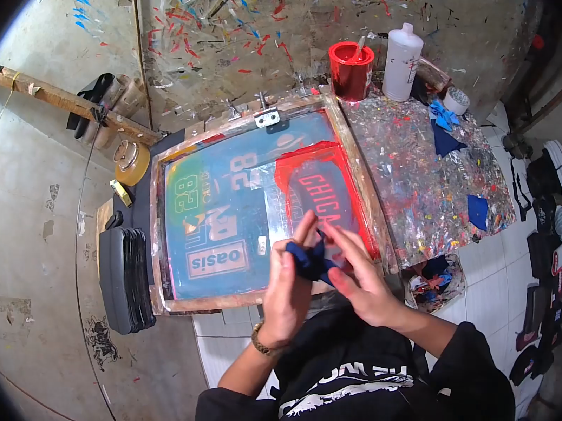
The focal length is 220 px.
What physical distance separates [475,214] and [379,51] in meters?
0.522

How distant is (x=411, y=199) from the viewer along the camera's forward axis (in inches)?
16.50

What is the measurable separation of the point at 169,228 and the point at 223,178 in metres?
0.203

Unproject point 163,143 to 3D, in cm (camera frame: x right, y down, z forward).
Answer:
(-41.0, -23.4, 64.9)

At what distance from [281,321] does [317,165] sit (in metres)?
0.361

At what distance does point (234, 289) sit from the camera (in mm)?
455

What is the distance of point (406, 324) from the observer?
0.239m

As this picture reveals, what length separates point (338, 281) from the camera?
235 mm

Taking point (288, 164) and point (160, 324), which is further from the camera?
point (160, 324)

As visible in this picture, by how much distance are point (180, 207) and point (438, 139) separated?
0.714 metres

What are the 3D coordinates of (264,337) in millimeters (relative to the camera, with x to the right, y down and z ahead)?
(-23, 164, 246)

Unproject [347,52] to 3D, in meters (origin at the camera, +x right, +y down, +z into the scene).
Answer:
(0.171, -0.418, 0.439)

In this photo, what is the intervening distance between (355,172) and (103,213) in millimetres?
894

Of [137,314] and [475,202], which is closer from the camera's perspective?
[475,202]

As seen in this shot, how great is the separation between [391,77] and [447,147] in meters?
0.234

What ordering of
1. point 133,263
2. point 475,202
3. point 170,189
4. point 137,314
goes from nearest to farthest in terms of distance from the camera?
point 475,202, point 137,314, point 133,263, point 170,189

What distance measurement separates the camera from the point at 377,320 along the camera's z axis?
0.233 metres

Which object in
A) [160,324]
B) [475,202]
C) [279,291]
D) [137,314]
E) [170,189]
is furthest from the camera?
[160,324]

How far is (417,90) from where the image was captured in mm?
471

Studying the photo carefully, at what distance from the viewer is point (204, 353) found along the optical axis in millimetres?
1066

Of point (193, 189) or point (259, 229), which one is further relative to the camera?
point (193, 189)

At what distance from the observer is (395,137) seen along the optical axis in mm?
463

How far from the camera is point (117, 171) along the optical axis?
0.581m
